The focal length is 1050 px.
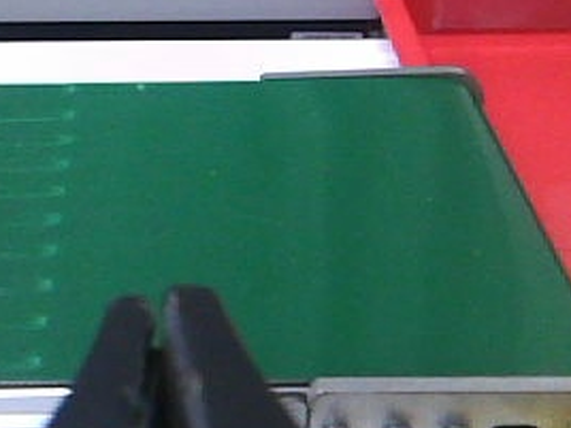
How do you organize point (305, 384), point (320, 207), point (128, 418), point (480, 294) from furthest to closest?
1. point (320, 207)
2. point (480, 294)
3. point (305, 384)
4. point (128, 418)

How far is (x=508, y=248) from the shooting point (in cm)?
30.9

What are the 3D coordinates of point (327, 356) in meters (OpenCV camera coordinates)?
(0.010, 0.035, 0.270)

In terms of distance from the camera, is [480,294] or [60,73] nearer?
[480,294]

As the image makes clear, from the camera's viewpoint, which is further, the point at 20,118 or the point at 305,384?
the point at 20,118

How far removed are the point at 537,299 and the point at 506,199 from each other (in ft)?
0.152

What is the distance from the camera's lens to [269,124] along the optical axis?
0.359 m

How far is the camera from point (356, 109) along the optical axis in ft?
1.209

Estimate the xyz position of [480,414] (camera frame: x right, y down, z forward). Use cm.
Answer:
(4.5, 4.6, 26.5)

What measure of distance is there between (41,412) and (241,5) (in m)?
0.346

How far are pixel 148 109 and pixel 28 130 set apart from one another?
43 millimetres

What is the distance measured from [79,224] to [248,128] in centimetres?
7.5

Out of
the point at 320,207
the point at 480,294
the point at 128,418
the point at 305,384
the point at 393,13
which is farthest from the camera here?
the point at 393,13

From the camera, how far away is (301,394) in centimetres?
26.1

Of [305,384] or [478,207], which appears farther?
[478,207]

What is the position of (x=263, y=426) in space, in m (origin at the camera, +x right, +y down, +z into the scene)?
(-0.002, 0.017, 0.087)

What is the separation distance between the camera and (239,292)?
0.287 meters

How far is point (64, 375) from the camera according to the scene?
0.258m

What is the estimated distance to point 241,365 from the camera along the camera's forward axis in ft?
0.321

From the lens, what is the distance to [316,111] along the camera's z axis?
36.6 cm

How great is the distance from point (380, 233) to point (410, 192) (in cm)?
2.4

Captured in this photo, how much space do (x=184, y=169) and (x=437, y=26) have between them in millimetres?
272

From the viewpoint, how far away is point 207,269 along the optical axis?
29.5 cm
